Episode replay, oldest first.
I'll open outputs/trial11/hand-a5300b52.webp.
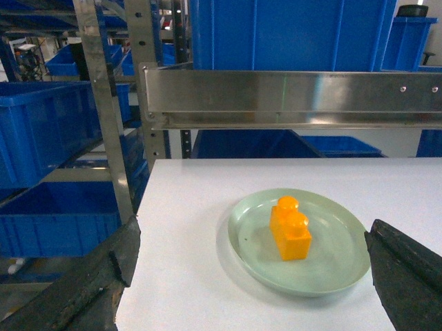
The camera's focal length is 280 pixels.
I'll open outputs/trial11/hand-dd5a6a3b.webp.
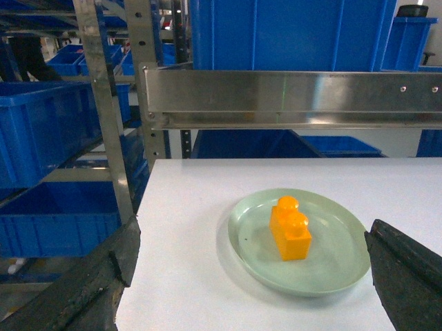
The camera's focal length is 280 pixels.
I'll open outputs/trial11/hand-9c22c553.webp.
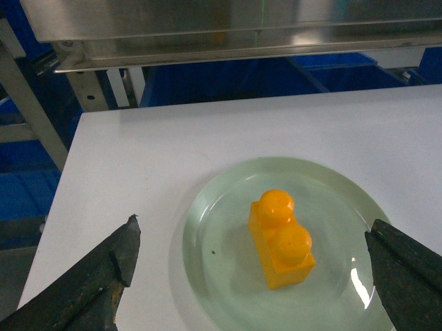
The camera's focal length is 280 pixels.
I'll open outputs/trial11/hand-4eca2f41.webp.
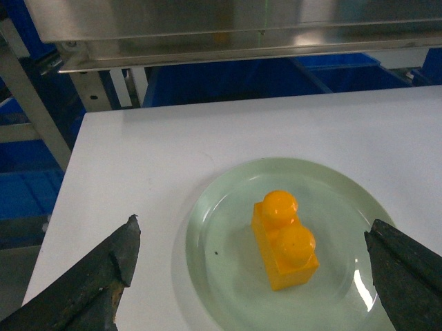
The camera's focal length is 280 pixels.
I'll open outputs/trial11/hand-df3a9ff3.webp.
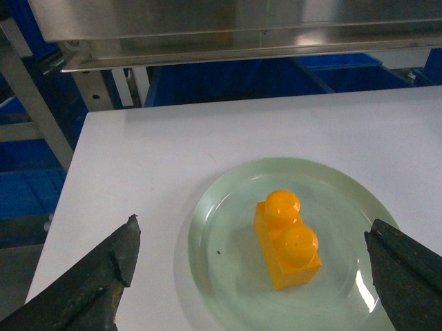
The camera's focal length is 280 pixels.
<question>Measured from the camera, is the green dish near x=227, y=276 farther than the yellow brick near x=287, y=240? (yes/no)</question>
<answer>Yes.</answer>
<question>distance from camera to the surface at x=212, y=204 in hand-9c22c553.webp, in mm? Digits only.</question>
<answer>273</answer>
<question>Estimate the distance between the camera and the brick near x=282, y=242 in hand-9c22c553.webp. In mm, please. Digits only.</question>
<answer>191</answer>
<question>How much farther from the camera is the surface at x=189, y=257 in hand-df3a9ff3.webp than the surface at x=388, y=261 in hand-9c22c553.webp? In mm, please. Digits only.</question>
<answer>136</answer>
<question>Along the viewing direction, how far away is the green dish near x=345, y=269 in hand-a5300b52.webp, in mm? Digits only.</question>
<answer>325</answer>
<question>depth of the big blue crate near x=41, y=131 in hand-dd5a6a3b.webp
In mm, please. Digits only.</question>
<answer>574</answer>
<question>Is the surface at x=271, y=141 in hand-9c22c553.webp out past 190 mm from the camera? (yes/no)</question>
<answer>Yes.</answer>
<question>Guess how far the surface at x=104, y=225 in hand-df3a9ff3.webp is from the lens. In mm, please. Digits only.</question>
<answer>269</answer>
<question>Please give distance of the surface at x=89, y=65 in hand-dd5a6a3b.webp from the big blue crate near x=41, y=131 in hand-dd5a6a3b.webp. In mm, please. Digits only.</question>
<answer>171</answer>
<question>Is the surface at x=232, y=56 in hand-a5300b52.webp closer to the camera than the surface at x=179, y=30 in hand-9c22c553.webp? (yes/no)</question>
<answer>No.</answer>
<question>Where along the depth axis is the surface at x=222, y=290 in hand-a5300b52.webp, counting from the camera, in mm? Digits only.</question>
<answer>305</answer>
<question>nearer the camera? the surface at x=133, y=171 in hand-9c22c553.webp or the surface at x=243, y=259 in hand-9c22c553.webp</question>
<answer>surface at x=243, y=259 in hand-9c22c553.webp</answer>
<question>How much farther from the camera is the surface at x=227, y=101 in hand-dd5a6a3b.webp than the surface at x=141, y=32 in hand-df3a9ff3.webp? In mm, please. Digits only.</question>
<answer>186</answer>
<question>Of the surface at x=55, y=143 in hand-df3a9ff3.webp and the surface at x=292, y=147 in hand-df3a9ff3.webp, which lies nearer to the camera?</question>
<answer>surface at x=292, y=147 in hand-df3a9ff3.webp</answer>
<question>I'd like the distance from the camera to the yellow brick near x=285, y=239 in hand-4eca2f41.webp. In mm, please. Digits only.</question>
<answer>192</answer>
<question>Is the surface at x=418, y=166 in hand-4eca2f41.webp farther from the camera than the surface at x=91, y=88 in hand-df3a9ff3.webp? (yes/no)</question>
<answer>No.</answer>
